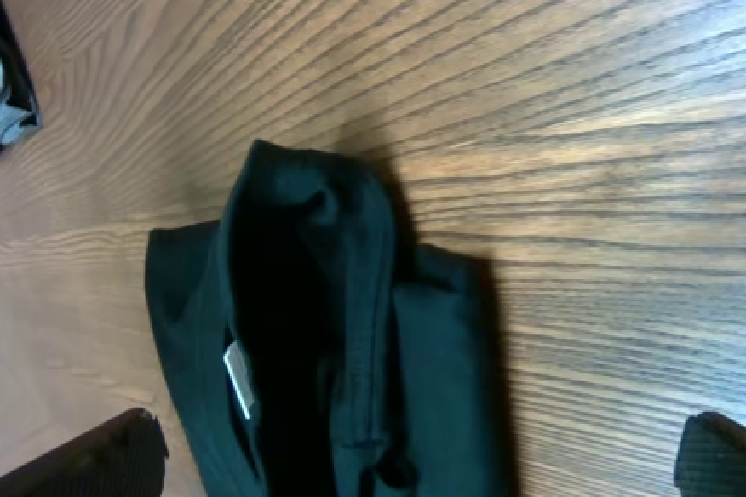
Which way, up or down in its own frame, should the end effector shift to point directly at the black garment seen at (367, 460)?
down

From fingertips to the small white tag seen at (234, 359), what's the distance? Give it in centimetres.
13.5

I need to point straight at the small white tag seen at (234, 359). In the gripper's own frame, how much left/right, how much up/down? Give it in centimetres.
left: 7.1, down: 5.8

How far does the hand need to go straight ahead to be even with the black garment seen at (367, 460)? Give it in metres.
0.094

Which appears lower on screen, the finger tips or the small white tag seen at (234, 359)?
the finger tips

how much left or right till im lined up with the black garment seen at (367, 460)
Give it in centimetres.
left: 2.2

